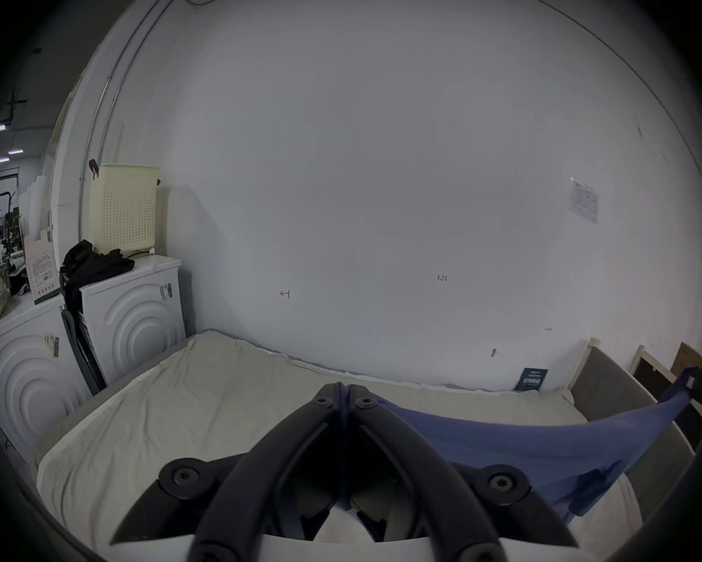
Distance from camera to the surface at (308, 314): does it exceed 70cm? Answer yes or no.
Yes
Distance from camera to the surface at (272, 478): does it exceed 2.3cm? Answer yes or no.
Yes
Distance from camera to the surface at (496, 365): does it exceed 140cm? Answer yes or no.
No
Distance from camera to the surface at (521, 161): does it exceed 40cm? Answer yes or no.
Yes
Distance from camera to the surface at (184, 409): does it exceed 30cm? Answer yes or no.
Yes
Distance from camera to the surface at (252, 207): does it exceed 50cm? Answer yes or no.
Yes
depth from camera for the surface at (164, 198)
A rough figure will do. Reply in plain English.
It's about 103cm away.
